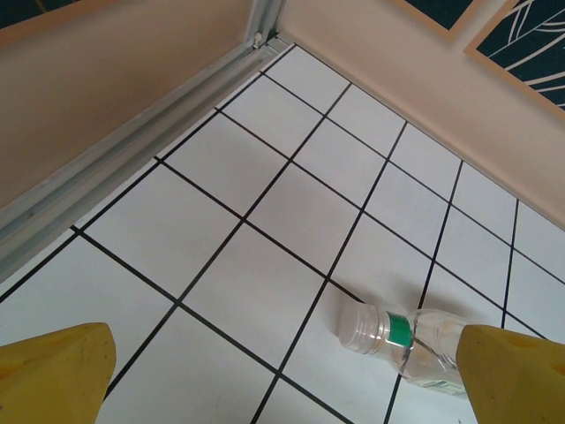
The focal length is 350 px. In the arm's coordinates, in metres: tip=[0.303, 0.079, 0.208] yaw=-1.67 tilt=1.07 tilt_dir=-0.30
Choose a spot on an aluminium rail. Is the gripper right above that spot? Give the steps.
Aluminium rail: at (133, 146)
Going straight down, the gripper lands at: (188, 400)
Error right in the picture ≈ -0.085 m
Error up in the picture ≈ 0.215 m
Picture right, in the arm's axes = (cos(yaw), sin(yaw)) = (cos(-1.67), sin(-1.67)) = (-0.099, -0.995)
Picture up, in the arm's axes = (-sin(yaw), cos(yaw)) = (0.995, -0.099)
Move = error right × picture right + error up × picture up = -0.085 × (-0.099, -0.995) + 0.215 × (0.995, -0.099) = (0.222, 0.063) m
New position = tip + move = (0.303, 0.079) + (0.222, 0.063) = (0.525, 0.142) m
Length of the move = √(0.222² + 0.063²) = 0.231 m
Lined up (within 0.02 m)? 0.231 ≥ 0.02, so no
